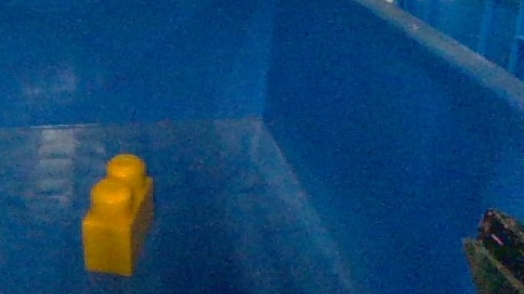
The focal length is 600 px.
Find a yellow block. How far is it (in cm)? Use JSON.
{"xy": [120, 216], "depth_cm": 37.6}
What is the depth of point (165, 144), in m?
0.552
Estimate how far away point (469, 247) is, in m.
0.102
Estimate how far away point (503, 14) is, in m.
0.701
